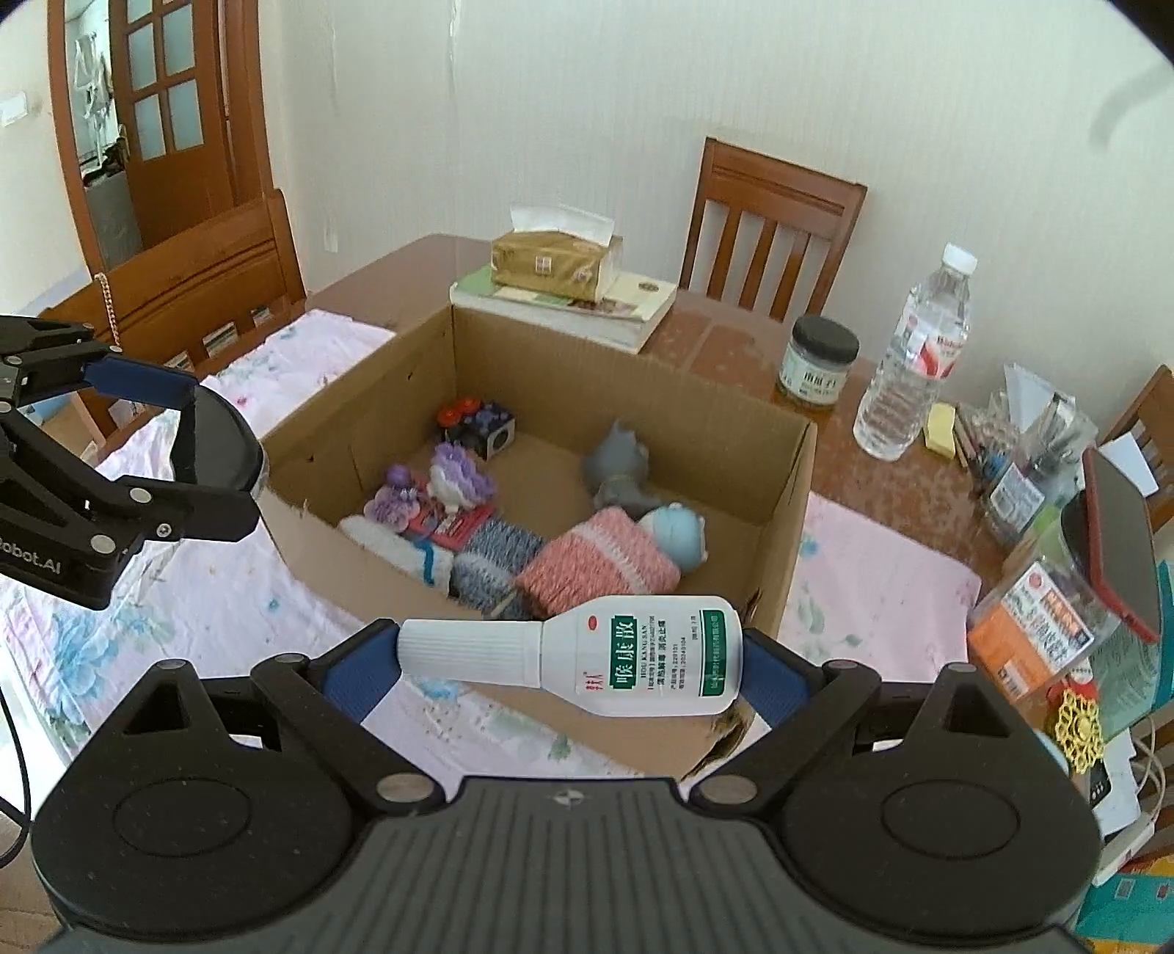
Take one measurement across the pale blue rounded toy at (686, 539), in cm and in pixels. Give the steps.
Real span ≈ 4.5 cm
Edges: (656, 508), (705, 558)
Apparent span = √((705 − 656)² + (558 − 508)²) = 70 px
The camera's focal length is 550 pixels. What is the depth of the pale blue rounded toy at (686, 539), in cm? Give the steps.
Distance from the camera = focal length × real span ÷ apparent span = 550 × 4.5 ÷ 70 = 35.4 cm
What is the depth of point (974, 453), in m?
0.48
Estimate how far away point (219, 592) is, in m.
0.33
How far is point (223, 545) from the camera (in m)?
0.35
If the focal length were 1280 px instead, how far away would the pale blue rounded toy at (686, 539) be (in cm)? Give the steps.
Distance from the camera = focal length × real span ÷ apparent span = 1280 × 4.5 ÷ 70 = 82.3 cm
